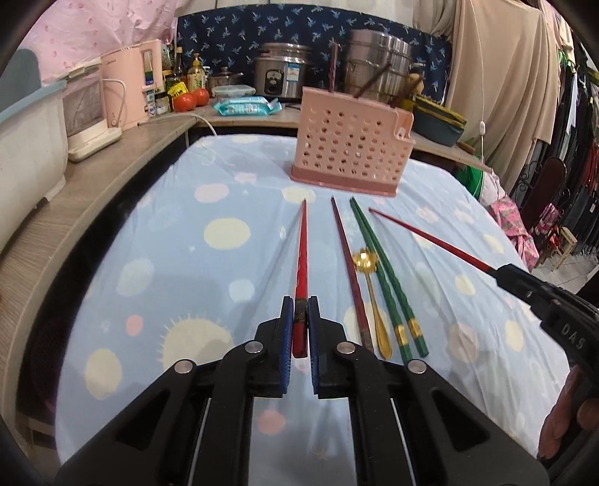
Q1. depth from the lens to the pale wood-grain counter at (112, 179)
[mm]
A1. 237

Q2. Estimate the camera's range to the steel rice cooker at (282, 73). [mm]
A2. 690

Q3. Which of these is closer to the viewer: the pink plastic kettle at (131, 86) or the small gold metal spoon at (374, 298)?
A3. small gold metal spoon

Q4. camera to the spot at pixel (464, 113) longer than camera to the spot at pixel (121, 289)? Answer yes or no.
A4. yes

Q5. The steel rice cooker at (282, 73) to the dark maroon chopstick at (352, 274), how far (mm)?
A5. 819

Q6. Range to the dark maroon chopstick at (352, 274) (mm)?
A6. 226

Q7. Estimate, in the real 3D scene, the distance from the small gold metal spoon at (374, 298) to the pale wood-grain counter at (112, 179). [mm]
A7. 369

